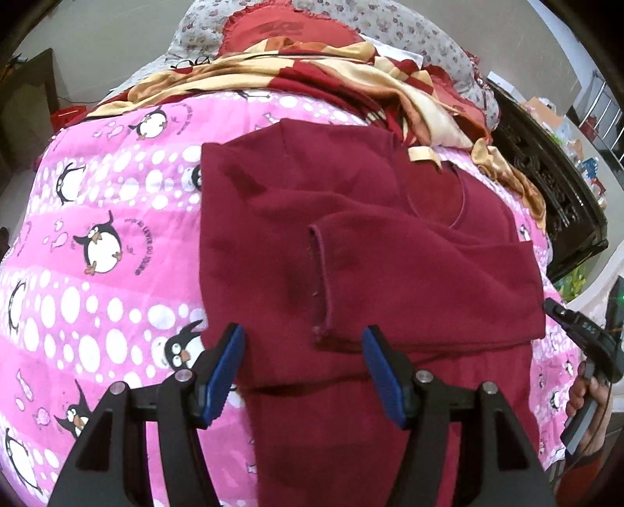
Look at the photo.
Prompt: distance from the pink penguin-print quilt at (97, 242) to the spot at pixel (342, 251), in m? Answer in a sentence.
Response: The pink penguin-print quilt at (97, 242) and the spot at pixel (342, 251) are 0.183 m apart.

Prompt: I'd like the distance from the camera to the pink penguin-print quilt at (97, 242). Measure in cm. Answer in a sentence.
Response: Relative to the camera, the pink penguin-print quilt at (97, 242) sits at a depth of 13.2 cm.

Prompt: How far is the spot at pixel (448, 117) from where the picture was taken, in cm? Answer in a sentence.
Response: The spot at pixel (448, 117) sits 26.0 cm from the camera.

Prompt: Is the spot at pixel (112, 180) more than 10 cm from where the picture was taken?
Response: yes

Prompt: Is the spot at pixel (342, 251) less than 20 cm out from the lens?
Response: yes

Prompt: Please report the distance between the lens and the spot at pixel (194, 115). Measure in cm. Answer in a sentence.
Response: Along the camera's viewing axis, the spot at pixel (194, 115) is 17.9 cm out.

